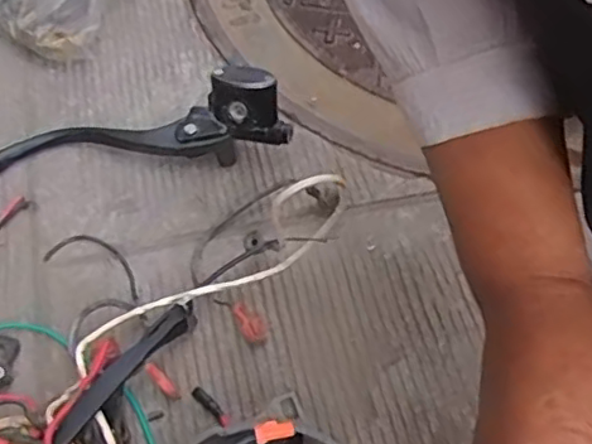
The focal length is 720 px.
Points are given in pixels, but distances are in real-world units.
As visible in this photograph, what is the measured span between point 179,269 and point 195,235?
30 millimetres

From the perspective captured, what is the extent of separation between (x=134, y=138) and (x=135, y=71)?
0.318ft

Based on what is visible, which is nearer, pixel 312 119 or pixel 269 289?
pixel 269 289

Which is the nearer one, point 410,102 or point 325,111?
point 410,102

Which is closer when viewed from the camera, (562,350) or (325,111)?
(562,350)

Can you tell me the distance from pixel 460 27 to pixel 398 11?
1.10 inches

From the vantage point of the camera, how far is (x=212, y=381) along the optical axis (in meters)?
0.480

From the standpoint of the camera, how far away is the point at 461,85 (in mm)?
306

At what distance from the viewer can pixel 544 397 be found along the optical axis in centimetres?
26.4

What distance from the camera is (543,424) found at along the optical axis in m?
0.258

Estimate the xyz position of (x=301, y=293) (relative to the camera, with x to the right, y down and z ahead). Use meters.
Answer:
(0.004, 0.051, 0.516)

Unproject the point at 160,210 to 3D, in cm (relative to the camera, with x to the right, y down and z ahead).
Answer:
(-10.4, -0.9, 55.0)

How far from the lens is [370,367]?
49.0 cm

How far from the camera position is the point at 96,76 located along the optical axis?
0.633 m

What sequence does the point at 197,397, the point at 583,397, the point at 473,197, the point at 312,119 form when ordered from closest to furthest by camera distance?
the point at 583,397
the point at 473,197
the point at 197,397
the point at 312,119

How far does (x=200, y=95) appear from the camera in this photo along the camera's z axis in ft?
2.043

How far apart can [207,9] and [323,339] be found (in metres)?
0.355

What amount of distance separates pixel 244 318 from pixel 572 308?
25.2 cm

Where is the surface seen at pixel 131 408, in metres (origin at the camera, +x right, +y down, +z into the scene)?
(-0.106, 0.121, 0.459)

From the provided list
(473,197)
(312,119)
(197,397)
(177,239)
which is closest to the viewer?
(473,197)

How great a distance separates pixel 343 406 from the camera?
471mm

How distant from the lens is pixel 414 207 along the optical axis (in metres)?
0.564

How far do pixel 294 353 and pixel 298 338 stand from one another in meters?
0.011
